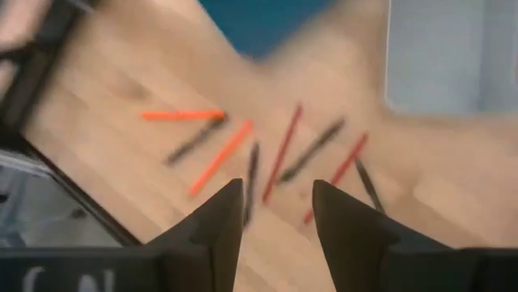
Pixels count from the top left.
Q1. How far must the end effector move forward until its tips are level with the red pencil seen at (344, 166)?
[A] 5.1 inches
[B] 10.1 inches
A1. B

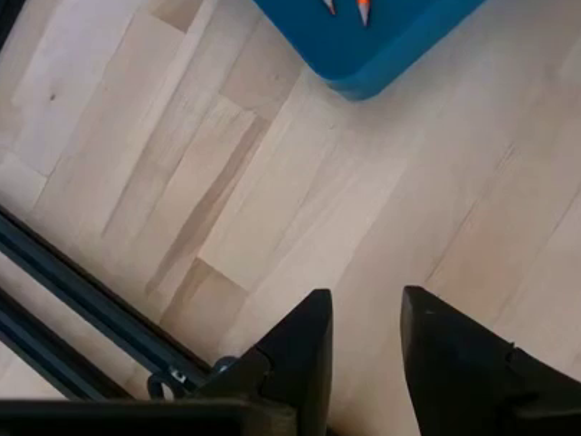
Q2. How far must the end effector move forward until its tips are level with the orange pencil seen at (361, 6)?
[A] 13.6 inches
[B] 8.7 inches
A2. B

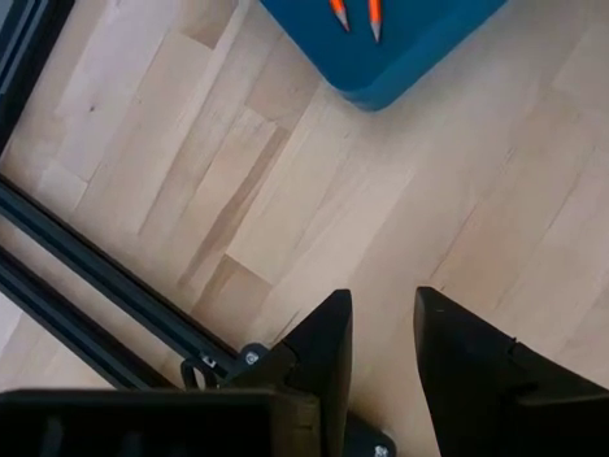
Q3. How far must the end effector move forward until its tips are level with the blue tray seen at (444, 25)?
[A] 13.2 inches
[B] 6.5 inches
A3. B

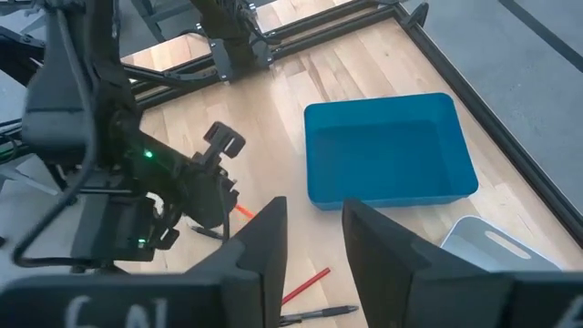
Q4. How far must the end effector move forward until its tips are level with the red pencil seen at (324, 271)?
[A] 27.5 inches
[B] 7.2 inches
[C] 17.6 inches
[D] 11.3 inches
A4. D

